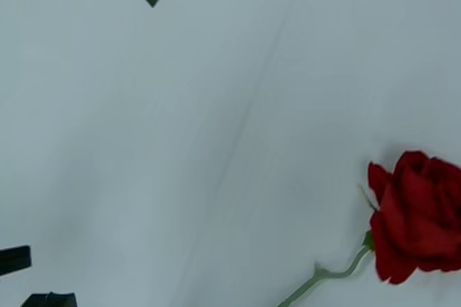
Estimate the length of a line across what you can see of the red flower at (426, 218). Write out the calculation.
Physical span ≈ 8.2 cm
Opposite edges: (411, 151), (438, 270)
Span in pixels = √((438 - 411)² + (270 - 151)²) = 122 px
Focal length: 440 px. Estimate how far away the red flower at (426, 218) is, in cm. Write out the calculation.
Depth = focal length · physical span / span in pixels = 440 · 8.2 / 122 = 29.6 cm
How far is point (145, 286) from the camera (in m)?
0.461
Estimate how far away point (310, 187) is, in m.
0.385
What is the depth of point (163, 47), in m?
0.466
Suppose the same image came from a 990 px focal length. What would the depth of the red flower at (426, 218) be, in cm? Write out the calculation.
Depth = focal length · physical span / span in pixels = 990 · 8.2 / 122 = 66.5 cm
